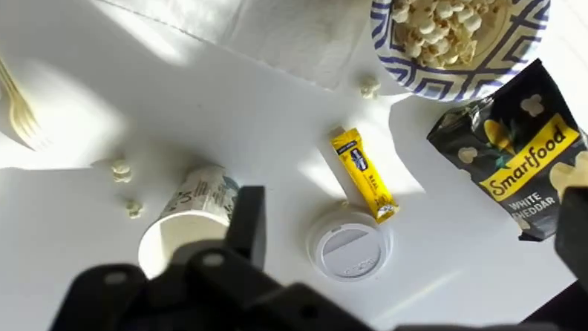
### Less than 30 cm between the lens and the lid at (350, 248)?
No

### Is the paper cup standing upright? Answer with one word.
No

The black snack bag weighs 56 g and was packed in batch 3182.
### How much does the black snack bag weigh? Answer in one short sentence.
The black snack bag weighs 56 g.

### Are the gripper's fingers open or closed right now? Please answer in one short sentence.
The gripper is open.

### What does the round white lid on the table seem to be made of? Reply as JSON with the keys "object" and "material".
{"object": "lid", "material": "plastic"}

